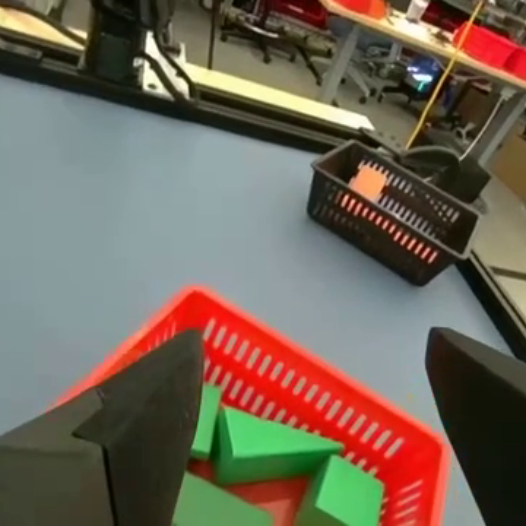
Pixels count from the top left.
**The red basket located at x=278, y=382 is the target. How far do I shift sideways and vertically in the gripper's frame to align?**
Left: 0.006 m / down: 0.089 m.

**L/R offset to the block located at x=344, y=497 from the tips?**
Right: 0.024 m.

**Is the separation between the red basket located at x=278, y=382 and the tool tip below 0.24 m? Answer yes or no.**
Yes.

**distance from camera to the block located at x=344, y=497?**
0.214 m.

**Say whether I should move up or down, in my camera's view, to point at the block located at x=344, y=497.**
Down.

